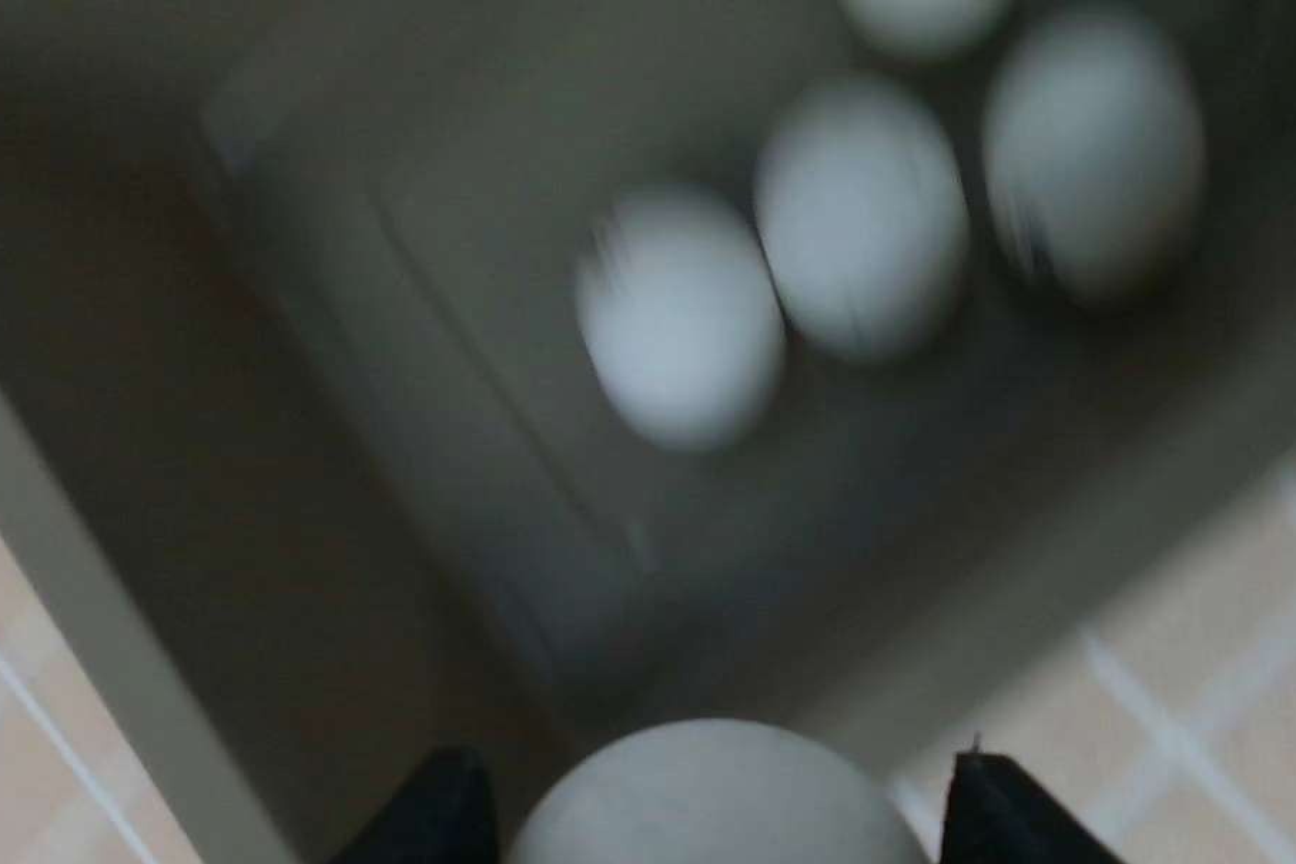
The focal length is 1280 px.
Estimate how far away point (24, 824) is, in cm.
30.5
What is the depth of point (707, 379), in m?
0.24
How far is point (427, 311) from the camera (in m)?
0.28
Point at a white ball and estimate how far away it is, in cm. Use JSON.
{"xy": [863, 208], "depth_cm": 22.9}
